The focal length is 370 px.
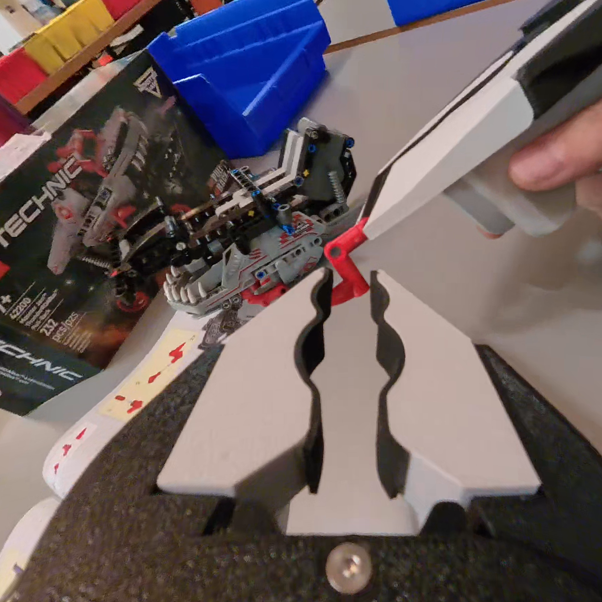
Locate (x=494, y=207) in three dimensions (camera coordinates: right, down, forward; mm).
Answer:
(88, -42, 154)

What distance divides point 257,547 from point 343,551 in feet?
0.039

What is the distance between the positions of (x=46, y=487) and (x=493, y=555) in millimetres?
349

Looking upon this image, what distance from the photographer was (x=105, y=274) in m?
0.354

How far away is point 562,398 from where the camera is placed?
0.524 feet

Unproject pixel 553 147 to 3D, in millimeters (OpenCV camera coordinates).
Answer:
(82, -49, 109)

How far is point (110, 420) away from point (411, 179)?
0.897 ft

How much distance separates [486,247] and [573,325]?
0.250 ft

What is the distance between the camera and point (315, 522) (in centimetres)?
18.8

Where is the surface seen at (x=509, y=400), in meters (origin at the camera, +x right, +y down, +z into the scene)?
(0.046, 0.022, 0.074)

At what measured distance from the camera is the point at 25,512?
0.301 meters

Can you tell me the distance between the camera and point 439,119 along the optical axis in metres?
0.144

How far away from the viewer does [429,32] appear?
449 millimetres

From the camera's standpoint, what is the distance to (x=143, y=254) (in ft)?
0.813

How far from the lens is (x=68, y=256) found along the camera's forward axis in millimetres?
332

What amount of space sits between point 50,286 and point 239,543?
0.328m

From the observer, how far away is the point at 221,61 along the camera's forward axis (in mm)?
614
